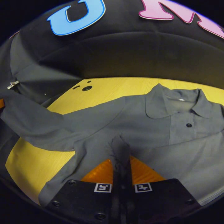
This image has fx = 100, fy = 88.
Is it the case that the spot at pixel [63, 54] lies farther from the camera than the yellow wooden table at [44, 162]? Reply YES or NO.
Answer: YES.
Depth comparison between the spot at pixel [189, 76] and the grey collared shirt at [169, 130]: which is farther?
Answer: The spot at pixel [189, 76].
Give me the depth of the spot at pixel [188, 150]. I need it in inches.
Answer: 5.4 in.
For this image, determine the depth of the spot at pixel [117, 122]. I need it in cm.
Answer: 25.6 cm.
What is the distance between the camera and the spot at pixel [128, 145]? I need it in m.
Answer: 0.194 m.
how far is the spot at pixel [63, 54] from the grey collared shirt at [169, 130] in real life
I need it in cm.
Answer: 60.2 cm.
